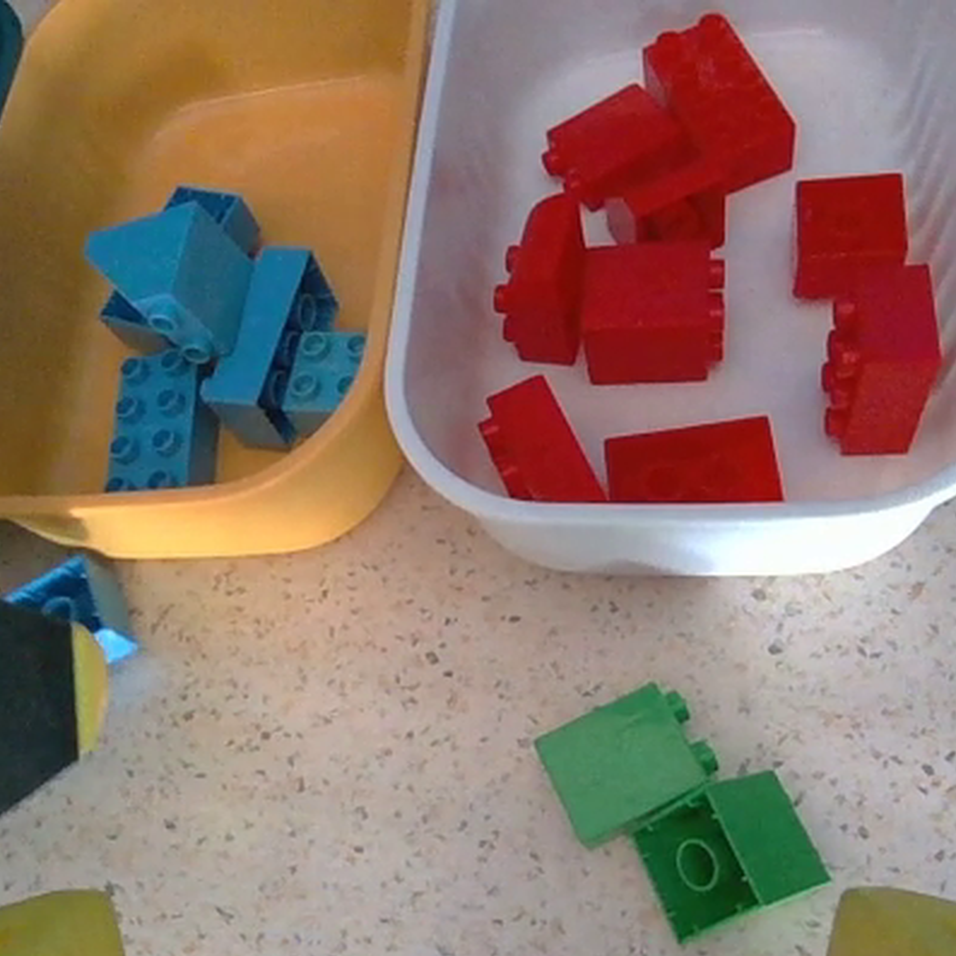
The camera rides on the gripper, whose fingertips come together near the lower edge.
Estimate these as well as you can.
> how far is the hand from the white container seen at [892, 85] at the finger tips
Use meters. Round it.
0.35 m
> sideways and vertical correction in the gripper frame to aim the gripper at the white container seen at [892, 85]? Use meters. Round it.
0.15 m right; 0.09 m up
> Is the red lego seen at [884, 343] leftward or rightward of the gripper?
right
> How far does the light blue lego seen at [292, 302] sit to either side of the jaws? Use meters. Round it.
0.06 m left
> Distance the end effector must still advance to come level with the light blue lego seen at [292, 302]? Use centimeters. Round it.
26 cm
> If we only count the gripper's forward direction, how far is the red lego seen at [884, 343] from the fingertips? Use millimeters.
183 mm
